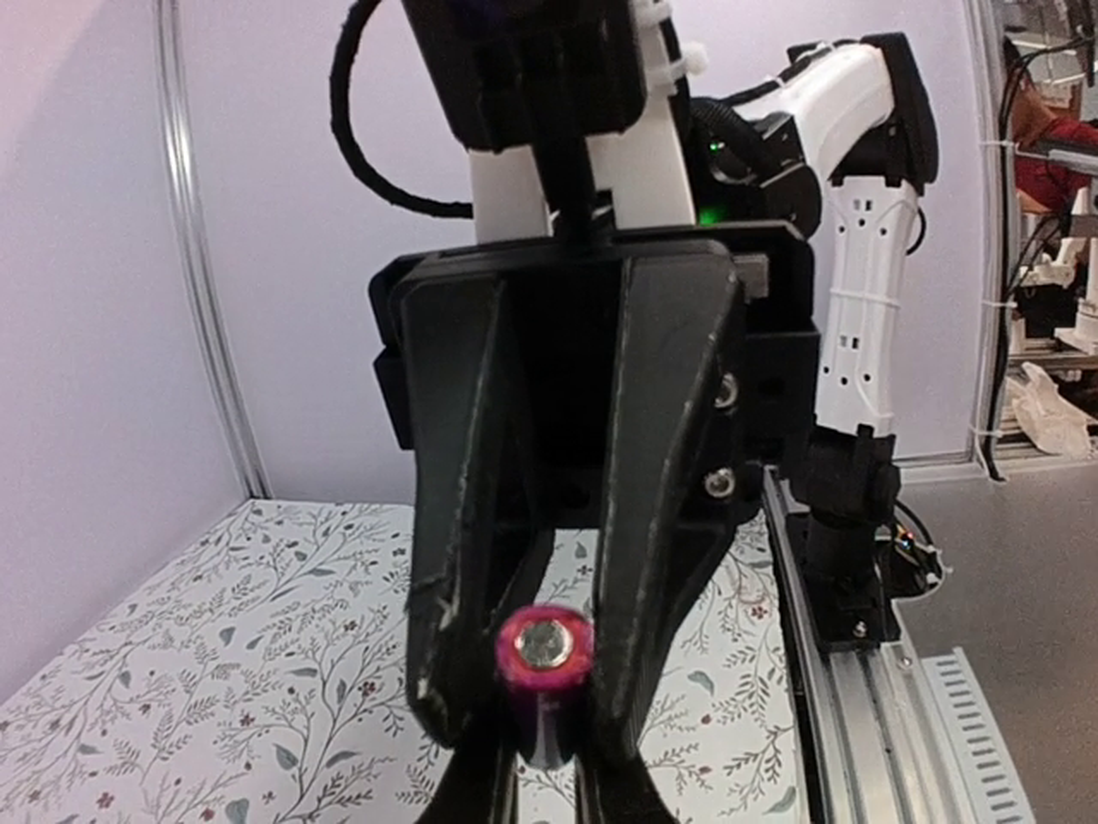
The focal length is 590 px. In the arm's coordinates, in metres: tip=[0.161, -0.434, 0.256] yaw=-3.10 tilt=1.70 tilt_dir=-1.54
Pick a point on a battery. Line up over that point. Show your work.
Battery: at (546, 642)
Spot straight below the gripper: (545, 700)
Error right in the image ≈ 0.004 m
Error up in the image ≈ -0.019 m (measured parallel to the ground, though from here the point appears above the landing spot)
Image right, in the arm's axes = (cos(yaw), sin(yaw)) = (cos(-3.10), sin(-3.10)) = (-0.999, -0.042)
Image up, in the arm's axes = (-sin(yaw), cos(yaw)) = (0.042, -0.999)
Move = error right × image right + error up × image up = 0.004 × (-0.999, -0.042) + (-0.019) × (0.042, -0.999) = (-0.005, 0.019) m
Target = tip + move = (0.161, -0.434) + (-0.005, 0.019) = (0.156, -0.415) m
Distance to move = √((-0.005)² + 0.019²) = 0.01965 m
Lined up to begin with (within 0.02 m)? 0.01965 < 0.02, so yes
